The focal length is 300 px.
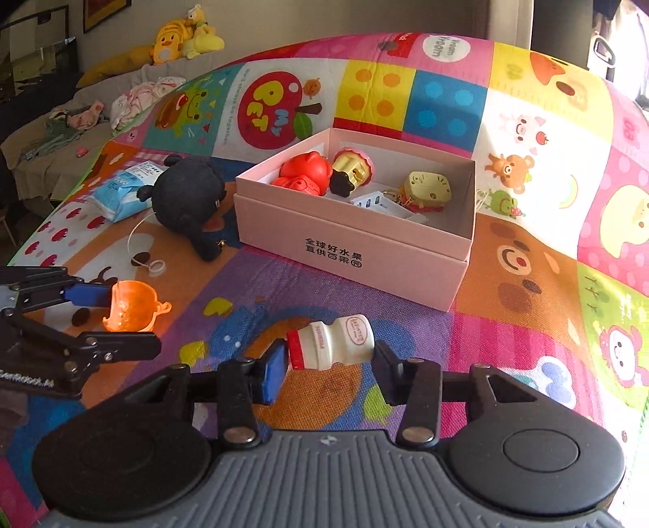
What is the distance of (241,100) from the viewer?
420 millimetres

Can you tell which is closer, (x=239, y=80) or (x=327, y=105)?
(x=327, y=105)

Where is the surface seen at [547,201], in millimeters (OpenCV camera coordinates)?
(303, -101, 331)

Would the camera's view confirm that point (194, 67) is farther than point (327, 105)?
Yes

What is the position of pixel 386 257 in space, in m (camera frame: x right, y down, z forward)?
(0.042, -0.012, 0.219)

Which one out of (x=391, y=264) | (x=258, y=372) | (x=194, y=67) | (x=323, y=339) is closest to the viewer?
(x=258, y=372)

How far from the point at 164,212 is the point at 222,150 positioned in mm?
241

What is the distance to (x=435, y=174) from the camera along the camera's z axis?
33.1 centimetres

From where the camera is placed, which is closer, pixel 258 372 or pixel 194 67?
pixel 258 372

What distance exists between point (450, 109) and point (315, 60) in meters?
0.213

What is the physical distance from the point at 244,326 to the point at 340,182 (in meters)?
0.206

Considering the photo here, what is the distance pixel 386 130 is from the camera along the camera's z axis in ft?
1.216

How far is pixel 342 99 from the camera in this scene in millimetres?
373

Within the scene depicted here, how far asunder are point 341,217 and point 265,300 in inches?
3.36

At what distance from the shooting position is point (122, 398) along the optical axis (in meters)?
0.060

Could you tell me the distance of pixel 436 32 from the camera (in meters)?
0.812

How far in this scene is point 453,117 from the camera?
0.332 metres

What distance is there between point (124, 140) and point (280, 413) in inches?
25.83

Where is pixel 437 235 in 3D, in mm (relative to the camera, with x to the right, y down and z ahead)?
(72, -26, 192)

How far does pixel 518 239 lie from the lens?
0.310 meters

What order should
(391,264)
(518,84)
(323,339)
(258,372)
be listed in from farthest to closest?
(518,84) > (391,264) > (323,339) > (258,372)

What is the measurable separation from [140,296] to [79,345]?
80 mm

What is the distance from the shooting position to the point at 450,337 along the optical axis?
8.18 inches
